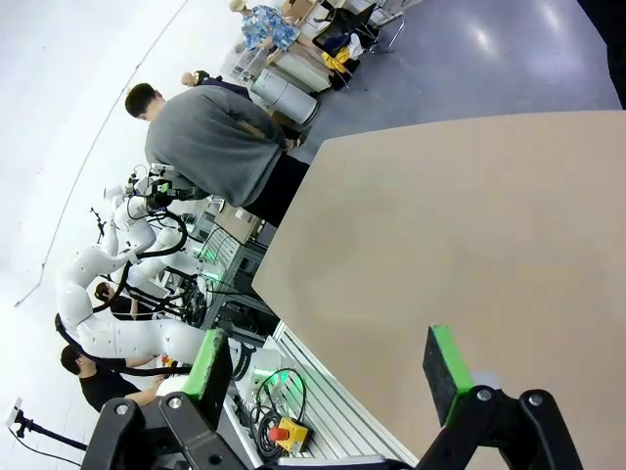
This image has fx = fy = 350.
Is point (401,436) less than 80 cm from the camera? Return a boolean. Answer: True
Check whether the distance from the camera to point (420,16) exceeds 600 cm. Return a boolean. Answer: False
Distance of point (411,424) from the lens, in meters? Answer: Approximately 0.474 m
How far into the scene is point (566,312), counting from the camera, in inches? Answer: Approximately 14.0 in
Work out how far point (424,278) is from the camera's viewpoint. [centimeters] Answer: Approximately 59.3 cm
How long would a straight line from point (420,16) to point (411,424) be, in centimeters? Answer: Approximately 386.1 cm
